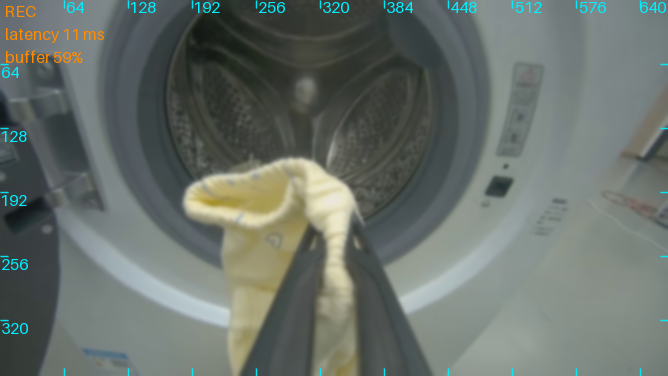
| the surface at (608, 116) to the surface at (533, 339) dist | 72 cm |
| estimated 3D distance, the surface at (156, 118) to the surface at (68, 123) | 6 cm |
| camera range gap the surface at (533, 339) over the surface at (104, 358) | 29 cm |
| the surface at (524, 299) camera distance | 78 cm |
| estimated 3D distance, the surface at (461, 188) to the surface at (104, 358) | 56 cm |
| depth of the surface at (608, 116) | 21 cm |
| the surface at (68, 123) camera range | 20 cm |
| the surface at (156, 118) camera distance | 24 cm |
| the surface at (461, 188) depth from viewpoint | 26 cm |
